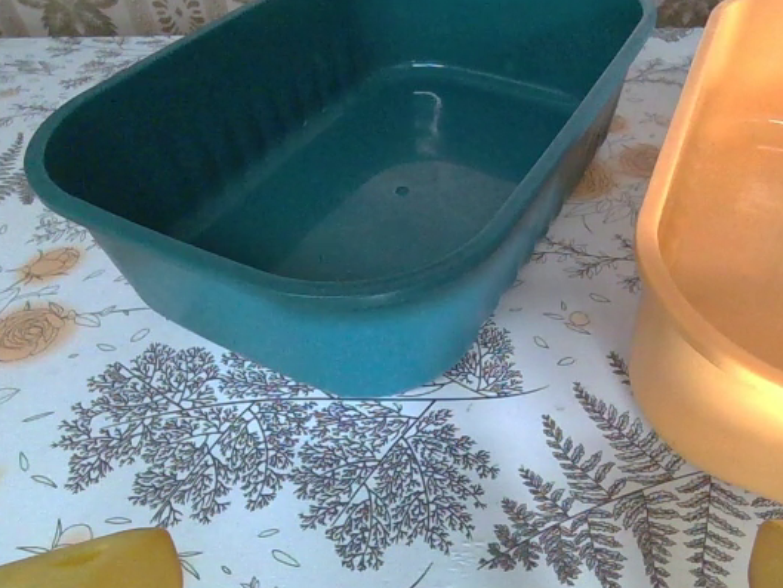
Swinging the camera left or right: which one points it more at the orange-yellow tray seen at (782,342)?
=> right
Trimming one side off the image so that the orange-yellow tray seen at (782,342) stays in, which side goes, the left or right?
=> left
